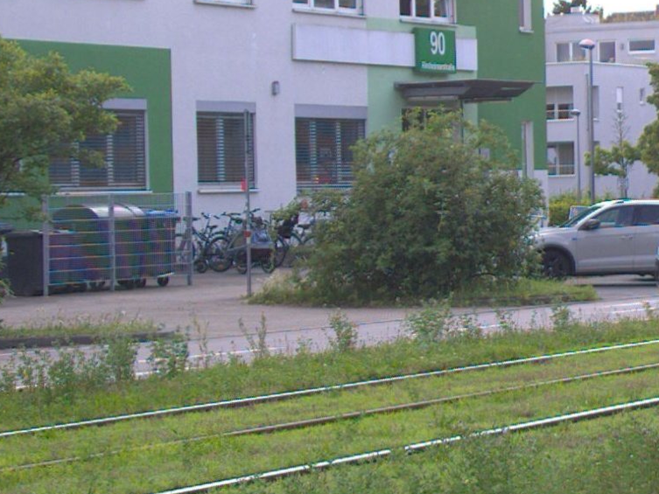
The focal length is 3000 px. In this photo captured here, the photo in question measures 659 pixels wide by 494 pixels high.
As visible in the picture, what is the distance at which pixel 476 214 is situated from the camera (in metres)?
45.7

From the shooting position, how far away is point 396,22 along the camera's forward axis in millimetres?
67360

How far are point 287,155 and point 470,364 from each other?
3823cm

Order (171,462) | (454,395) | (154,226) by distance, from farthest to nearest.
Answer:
(154,226) → (454,395) → (171,462)

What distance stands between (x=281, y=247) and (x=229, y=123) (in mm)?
5329

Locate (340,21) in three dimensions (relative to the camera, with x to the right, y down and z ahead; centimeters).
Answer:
(23, -485, 6494)

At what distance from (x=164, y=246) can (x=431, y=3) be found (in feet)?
90.2

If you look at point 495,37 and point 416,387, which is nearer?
point 416,387

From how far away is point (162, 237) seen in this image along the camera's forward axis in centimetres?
5051

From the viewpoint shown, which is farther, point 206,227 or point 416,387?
point 206,227

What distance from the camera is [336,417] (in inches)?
793

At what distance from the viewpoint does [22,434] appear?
747 inches

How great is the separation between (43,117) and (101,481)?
20060 millimetres

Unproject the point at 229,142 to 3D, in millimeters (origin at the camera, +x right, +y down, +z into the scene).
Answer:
(-2027, -2116, 61005)

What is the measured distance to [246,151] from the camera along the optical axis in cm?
6193

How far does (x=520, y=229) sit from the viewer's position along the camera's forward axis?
151 feet

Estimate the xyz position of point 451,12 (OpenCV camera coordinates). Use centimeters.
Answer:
(284, -546, 7018)

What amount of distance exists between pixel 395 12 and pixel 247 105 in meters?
6.77

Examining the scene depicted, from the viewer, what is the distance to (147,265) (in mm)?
50128

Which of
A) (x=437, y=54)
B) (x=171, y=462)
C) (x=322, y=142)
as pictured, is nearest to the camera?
(x=171, y=462)

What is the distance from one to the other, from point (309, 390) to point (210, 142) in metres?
37.7

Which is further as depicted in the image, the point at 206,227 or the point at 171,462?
the point at 206,227

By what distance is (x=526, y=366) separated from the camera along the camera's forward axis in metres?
24.8
